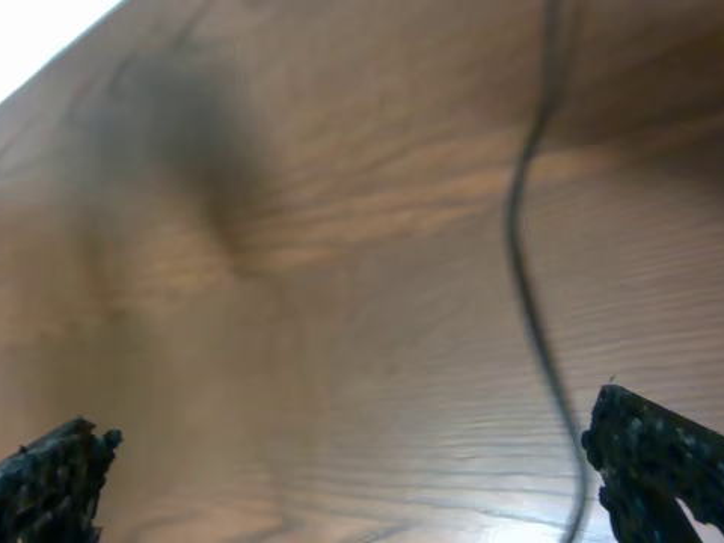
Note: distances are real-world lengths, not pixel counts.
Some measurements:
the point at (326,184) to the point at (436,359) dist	147 mm
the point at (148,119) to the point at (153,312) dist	192 mm
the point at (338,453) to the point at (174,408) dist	165 mm
